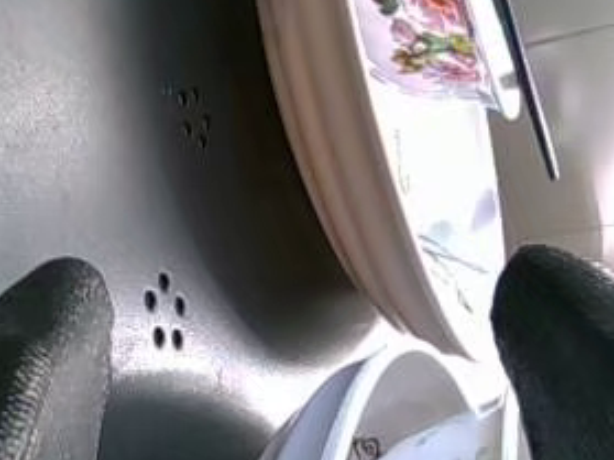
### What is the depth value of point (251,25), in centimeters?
27.4 cm

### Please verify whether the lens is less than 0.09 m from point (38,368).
yes

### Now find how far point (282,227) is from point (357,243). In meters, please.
0.023 m

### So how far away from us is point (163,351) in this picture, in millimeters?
197 mm

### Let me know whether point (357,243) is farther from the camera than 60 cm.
no

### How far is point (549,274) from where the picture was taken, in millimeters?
97 mm

